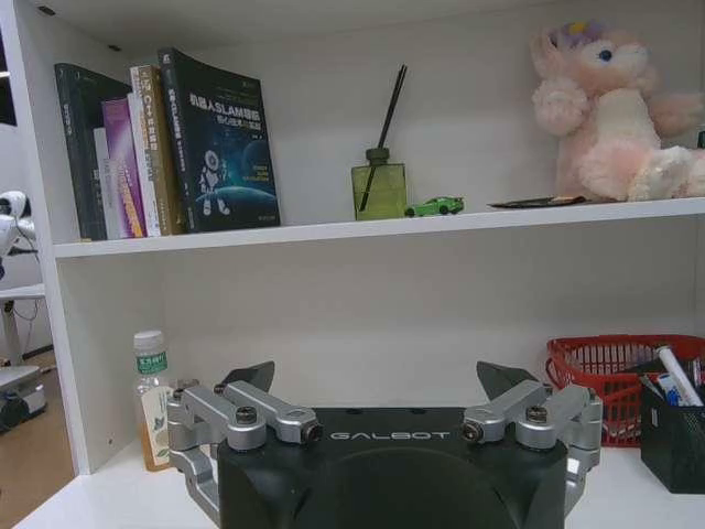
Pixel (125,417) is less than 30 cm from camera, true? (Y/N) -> N
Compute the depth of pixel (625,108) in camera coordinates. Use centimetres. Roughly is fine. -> 58 cm
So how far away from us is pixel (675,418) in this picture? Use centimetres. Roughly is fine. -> 49 cm
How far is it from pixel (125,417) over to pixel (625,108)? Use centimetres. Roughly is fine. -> 89 cm
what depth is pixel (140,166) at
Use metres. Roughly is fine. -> 0.63 m
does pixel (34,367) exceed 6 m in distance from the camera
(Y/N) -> N
